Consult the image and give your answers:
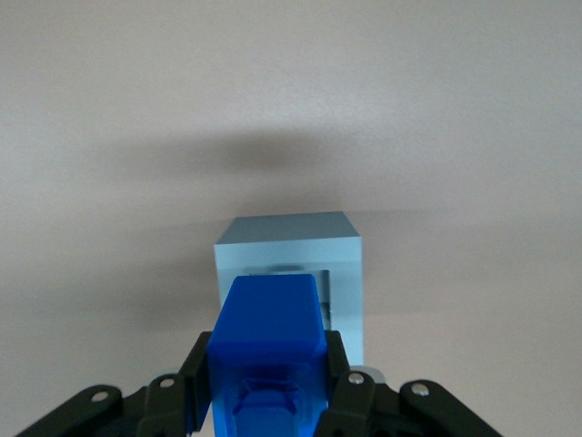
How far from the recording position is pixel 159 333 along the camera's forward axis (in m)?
0.32

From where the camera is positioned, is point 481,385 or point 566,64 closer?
point 566,64

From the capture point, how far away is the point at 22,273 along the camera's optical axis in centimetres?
30.5

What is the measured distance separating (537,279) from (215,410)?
0.30 metres

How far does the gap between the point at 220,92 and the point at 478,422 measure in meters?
0.26

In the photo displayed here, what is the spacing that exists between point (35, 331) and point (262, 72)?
30.6 centimetres

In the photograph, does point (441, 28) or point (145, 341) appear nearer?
point (441, 28)

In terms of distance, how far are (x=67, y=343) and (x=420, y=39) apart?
1.313ft

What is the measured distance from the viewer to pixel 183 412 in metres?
0.10

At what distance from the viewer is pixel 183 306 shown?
0.31 m

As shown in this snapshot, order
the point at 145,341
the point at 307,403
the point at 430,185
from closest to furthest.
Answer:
the point at 307,403
the point at 430,185
the point at 145,341

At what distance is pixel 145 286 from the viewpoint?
0.31 meters

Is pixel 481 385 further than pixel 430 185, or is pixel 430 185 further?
pixel 481 385

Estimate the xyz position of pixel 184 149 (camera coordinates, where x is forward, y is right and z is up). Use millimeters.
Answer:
(284, -90, 56)

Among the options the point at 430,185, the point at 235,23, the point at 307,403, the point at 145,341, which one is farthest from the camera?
the point at 145,341

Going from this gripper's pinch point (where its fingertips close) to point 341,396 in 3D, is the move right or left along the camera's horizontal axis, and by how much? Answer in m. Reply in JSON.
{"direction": "right", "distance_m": 0.023}

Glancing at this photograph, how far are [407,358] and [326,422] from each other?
276 mm

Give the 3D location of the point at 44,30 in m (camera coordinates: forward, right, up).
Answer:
(0.265, -0.191, 0.144)

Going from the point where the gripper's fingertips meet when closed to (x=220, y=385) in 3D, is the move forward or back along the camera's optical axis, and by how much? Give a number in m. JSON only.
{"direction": "back", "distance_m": 0.024}

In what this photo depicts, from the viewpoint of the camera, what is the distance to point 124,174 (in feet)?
0.94

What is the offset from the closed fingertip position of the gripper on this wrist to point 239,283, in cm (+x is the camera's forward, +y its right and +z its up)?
(3.4, -2.0, 1.9)

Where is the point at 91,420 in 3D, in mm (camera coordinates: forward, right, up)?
(94, -55, -54)

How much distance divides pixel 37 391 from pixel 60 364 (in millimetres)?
38

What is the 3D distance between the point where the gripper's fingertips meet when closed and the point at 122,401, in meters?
0.07

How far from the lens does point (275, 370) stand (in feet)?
0.43

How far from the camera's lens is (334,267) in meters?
0.22

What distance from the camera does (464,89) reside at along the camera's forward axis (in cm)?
27.6
